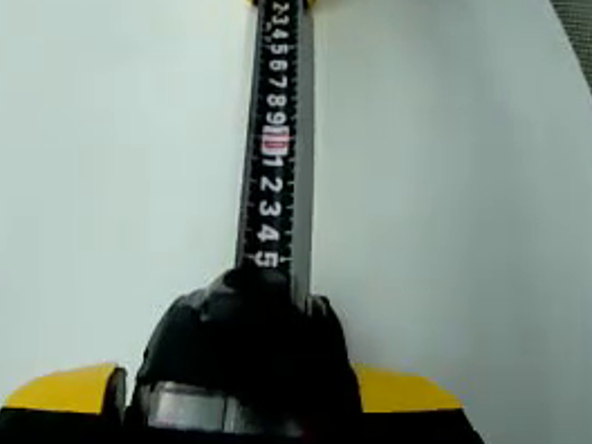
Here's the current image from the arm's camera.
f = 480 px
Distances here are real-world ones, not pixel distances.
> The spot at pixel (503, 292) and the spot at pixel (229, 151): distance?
5.1 in.
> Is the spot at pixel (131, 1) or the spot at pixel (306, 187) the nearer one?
The spot at pixel (306, 187).
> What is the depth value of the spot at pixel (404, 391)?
3.9 in.
